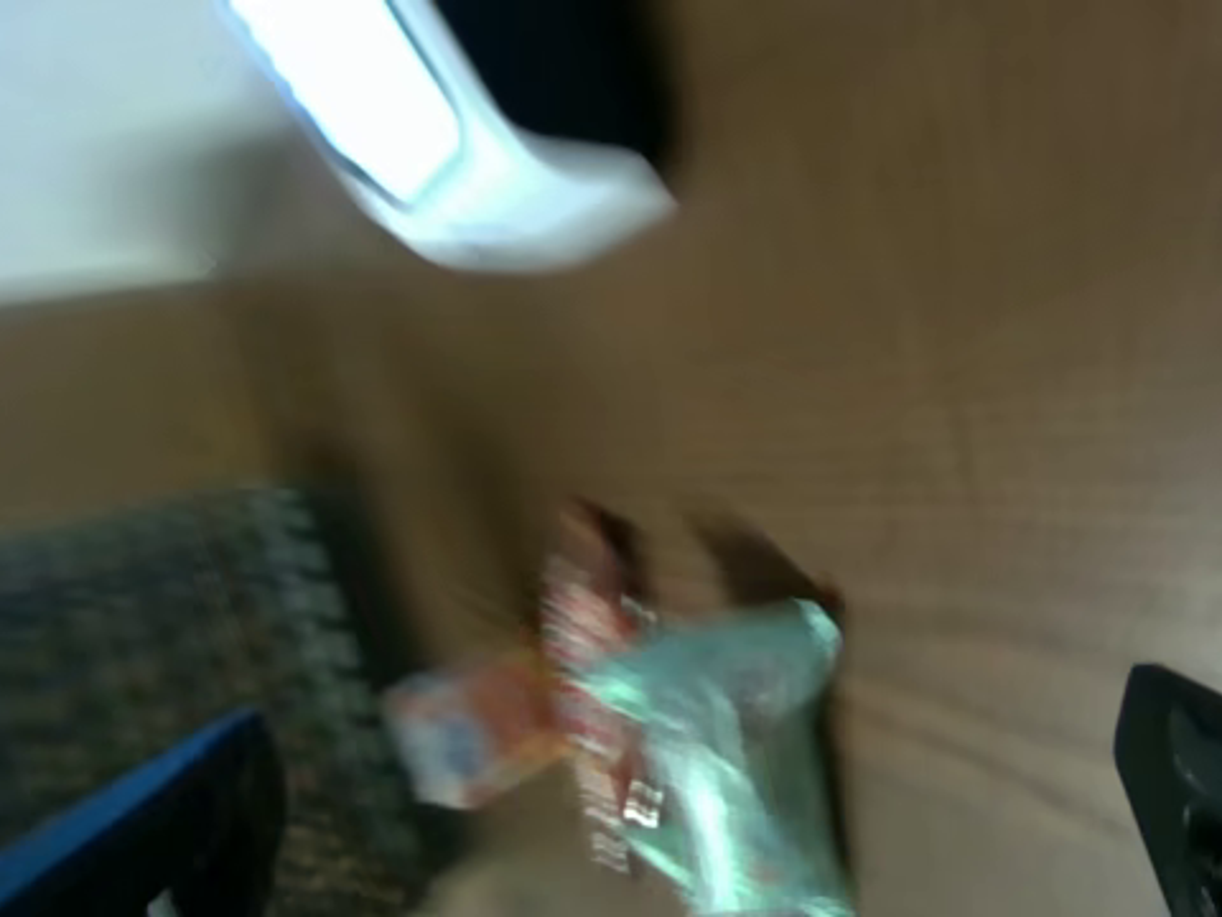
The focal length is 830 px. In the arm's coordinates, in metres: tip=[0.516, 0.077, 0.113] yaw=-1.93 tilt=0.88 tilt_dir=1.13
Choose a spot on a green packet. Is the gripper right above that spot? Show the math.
Green packet: pixel (719, 686)
Going straight down, the gripper lands at: (1133, 493)
Offset right in the picture ≈ -0.089 m
Offset up in the picture ≈ -0.084 m
Picture right, in the arm's axes = (cos(yaw), sin(yaw)) = (cos(-1.93), sin(-1.93)) = (-0.352, -0.936)
Picture up, in the arm's axes = (-sin(yaw), cos(yaw)) = (0.936, -0.352)
Move = offset right × picture right + offset up × picture up = -0.089 × (-0.352, -0.936) + (-0.084) × (0.936, -0.352) = (-0.047, 0.113) m
Target = tip + move = (0.516, 0.077) + (-0.047, 0.113) = (0.469, 0.190) m
Length of the move = √((-0.047)² + 0.113²) = 0.122 m
Lined up (within 0.02 m)? 0.122 ≥ 0.02, so no
